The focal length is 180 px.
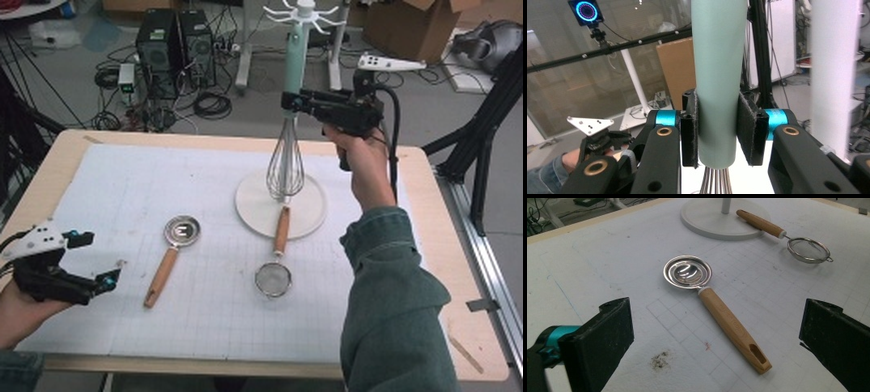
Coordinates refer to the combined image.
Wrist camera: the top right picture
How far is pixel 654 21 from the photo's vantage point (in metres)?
2.28

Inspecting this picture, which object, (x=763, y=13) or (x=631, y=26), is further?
(x=631, y=26)

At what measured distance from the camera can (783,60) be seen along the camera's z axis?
2274mm

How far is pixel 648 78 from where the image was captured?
253.7 centimetres

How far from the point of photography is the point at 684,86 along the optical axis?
1980 millimetres

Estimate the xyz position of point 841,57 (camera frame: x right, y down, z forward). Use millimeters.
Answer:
(75, -21, 92)

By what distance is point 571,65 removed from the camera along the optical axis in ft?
7.54

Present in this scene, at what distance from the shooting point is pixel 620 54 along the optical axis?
242.5 centimetres

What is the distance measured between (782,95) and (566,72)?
109.62 inches

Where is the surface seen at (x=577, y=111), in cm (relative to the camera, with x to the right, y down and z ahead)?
(-171.6, 21.9, 247.4)

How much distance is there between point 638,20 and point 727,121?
246.9 centimetres

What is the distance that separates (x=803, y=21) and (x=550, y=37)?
10.386 feet

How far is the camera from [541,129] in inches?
94.26

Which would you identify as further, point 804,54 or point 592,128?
point 804,54

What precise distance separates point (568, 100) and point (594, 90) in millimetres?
355

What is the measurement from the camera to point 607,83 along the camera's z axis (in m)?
2.49

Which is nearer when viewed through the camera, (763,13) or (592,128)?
(592,128)
